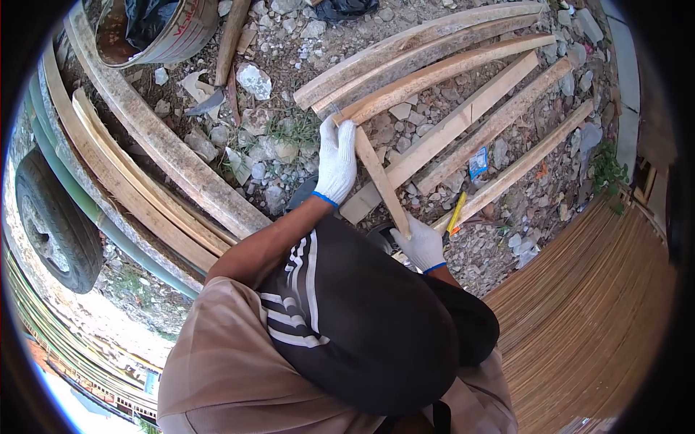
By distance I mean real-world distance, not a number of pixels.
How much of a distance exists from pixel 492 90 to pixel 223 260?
69.1 cm

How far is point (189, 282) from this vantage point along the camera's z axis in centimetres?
40.9

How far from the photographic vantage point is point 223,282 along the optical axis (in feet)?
0.81

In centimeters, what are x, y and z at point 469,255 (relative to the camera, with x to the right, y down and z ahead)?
(56.4, 19.1, 88.4)

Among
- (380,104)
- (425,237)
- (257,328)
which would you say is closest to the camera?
(257,328)

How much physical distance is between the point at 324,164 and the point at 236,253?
20.2 cm

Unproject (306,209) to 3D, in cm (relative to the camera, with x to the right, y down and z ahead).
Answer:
(-6.0, -0.7, 35.1)

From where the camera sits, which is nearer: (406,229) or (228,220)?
(228,220)

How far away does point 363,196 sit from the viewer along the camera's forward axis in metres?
0.54

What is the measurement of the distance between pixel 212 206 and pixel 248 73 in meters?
0.28

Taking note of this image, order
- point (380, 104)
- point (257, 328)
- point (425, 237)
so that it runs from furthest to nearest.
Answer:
point (425, 237) > point (380, 104) > point (257, 328)

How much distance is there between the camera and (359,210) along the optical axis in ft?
1.79

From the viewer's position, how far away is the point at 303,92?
0.35 m

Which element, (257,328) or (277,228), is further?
(277,228)

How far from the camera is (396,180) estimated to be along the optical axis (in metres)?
0.52

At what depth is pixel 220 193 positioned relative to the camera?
0.39 meters

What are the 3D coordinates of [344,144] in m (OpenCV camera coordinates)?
(0.000, -0.108, 0.338)

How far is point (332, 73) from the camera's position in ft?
1.10

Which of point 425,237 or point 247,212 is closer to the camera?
point 247,212

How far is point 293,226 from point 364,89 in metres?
0.28

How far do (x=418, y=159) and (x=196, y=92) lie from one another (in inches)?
19.97

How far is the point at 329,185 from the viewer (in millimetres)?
355

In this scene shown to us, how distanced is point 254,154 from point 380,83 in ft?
0.96
